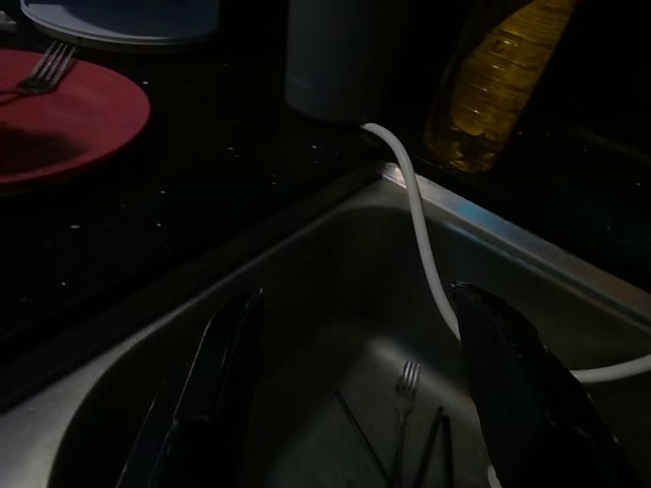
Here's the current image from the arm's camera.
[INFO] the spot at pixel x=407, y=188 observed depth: 38.4 cm.
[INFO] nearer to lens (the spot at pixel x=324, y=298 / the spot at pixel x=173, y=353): The spot at pixel x=173, y=353.
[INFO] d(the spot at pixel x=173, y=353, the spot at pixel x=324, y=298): 18.4 cm.
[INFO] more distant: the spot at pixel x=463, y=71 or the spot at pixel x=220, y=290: The spot at pixel x=463, y=71.
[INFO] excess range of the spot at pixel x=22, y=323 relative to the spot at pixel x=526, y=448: 12.5 cm.
